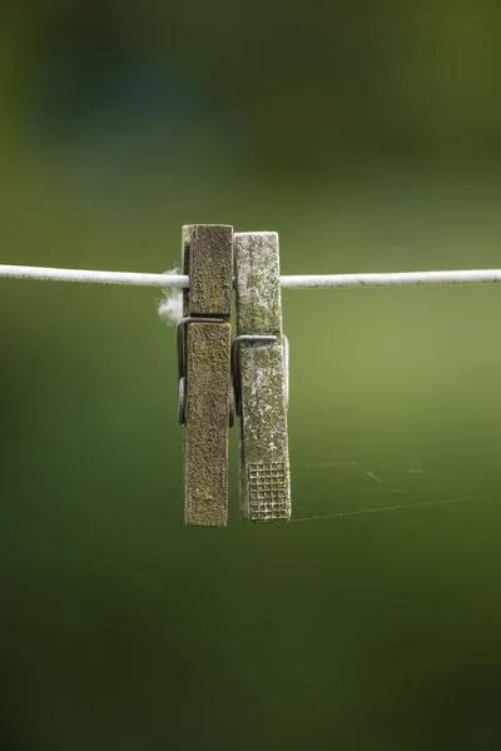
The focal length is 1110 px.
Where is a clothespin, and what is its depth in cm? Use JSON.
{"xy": [206, 369], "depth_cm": 26.5}
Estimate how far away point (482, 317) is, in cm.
39.6
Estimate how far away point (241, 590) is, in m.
0.378
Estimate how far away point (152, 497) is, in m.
0.375
